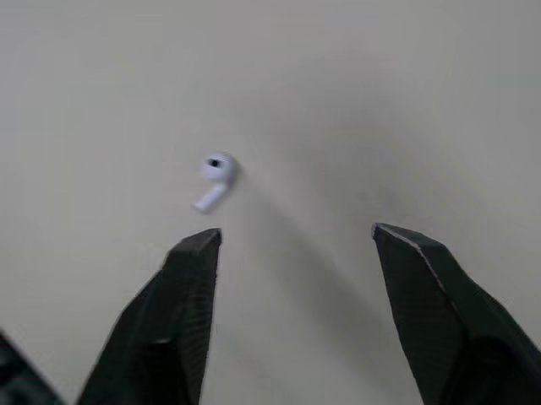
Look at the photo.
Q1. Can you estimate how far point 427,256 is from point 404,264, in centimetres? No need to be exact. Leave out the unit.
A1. 1

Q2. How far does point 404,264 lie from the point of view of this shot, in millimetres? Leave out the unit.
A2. 82

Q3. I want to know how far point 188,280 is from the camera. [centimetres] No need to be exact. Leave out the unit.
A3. 7

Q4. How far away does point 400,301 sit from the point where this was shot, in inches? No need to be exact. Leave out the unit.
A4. 3

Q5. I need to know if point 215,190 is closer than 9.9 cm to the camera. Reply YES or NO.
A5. NO

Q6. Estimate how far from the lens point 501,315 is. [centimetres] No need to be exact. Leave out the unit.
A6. 6

